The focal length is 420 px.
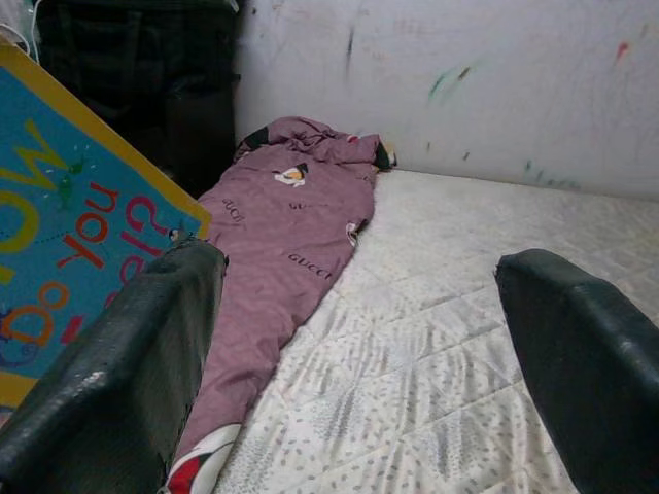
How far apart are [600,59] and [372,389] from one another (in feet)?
3.600

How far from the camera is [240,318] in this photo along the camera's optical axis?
0.651 meters

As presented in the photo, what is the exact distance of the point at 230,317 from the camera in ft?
2.145

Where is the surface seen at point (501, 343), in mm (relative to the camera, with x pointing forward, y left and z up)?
(654, -270, -160)

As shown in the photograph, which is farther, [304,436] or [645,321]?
[304,436]

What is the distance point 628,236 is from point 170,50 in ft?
3.897

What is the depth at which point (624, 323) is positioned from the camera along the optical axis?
2.57 inches

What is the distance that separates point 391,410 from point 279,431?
145mm

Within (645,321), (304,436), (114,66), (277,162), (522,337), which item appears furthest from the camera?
(277,162)

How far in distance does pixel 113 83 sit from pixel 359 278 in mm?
790

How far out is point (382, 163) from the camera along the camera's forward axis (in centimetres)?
131.0

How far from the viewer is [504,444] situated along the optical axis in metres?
0.499

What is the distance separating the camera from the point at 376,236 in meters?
0.958

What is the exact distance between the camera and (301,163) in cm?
122.8

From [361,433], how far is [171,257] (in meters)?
0.487

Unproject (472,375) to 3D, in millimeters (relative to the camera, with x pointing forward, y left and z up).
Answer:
(594, -202, -191)

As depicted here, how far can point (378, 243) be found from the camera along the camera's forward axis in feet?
3.050

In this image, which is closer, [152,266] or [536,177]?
[152,266]

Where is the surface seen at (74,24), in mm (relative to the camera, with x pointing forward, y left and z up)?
(990, 604, 514)

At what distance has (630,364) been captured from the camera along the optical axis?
0.060 m

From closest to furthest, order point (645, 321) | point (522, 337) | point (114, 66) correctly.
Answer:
point (645, 321), point (522, 337), point (114, 66)

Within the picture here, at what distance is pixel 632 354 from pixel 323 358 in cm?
57.9

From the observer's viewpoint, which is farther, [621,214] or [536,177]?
[536,177]
